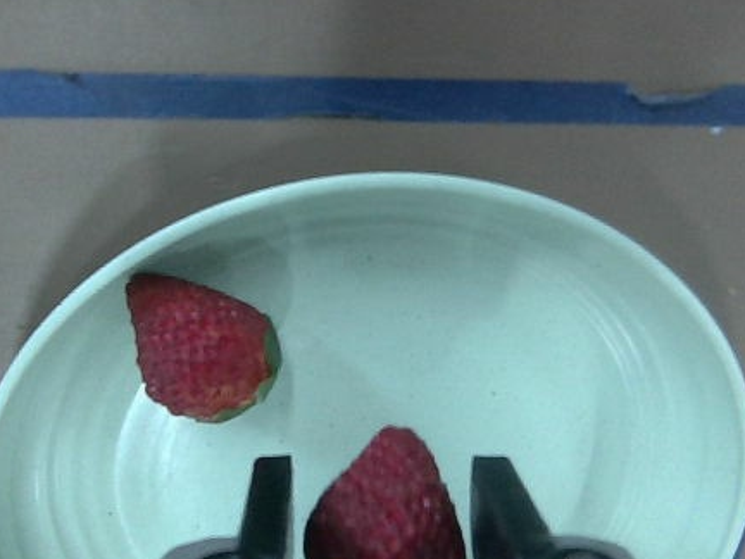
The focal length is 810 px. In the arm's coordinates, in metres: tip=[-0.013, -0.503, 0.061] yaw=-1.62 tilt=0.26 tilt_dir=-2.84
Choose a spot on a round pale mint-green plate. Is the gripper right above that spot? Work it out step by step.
Round pale mint-green plate: pixel (473, 313)
Spot straight below the gripper: (385, 502)
Gap right in the picture ≈ 0.028 m
Gap up in the picture ≈ 0.016 m
Picture right, in the arm's axes = (cos(yaw), sin(yaw)) = (cos(-1.62), sin(-1.62)) = (-0.049, -0.999)
Picture up, in the arm's axes = (-sin(yaw), cos(yaw)) = (0.999, -0.049)
Move = gap right × picture right + gap up × picture up = 0.028 × (-0.049, -0.999) + 0.016 × (0.999, -0.049) = (0.015, -0.029) m
Goal = tip + move = (-0.013, -0.503) + (0.015, -0.029) = (0.002, -0.532) m
Distance to move = √(0.015² + (-0.029)²) = 0.033 m
Lined up (within 0.02 m)? 0.033 ≥ 0.02, so no
